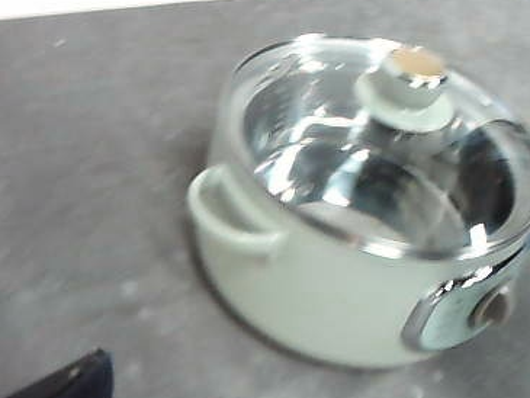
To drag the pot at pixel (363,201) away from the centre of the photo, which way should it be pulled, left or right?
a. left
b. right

b

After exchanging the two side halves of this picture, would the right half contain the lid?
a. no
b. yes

a

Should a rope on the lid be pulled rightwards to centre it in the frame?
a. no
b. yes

a

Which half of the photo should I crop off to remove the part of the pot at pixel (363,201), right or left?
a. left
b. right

b

